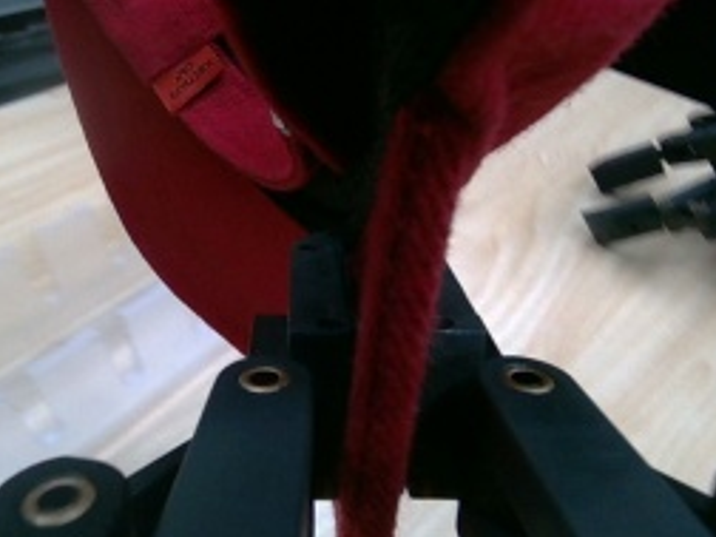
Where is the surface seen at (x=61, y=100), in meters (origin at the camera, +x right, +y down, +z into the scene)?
(-0.229, -0.130, 0.449)

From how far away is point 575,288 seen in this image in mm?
360

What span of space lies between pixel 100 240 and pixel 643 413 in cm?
29.0

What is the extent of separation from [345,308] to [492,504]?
30 mm

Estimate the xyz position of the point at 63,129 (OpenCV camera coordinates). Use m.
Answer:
(-0.214, -0.101, 0.423)

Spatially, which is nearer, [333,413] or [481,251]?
[333,413]

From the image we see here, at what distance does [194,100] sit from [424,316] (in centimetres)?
6.4

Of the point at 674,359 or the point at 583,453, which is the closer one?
the point at 583,453

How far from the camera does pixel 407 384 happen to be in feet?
0.227

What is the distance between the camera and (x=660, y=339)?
13.33 inches

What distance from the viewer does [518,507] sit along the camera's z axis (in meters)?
0.064

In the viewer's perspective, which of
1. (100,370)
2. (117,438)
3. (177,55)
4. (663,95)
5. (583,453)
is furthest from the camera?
(663,95)

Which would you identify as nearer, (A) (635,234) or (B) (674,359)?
(B) (674,359)

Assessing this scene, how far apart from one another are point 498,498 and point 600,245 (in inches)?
13.60

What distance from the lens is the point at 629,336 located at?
1.111 ft

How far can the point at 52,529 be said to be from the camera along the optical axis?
5.1cm

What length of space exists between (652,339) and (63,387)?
0.947ft

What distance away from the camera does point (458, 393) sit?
80mm

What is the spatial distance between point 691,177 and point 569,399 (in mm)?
438

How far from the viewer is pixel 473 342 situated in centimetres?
8.1

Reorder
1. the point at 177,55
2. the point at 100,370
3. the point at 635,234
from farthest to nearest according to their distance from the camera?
the point at 635,234 > the point at 100,370 > the point at 177,55

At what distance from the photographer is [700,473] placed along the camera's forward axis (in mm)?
284

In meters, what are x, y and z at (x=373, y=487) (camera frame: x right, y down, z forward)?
(0.002, 0.026, 0.074)
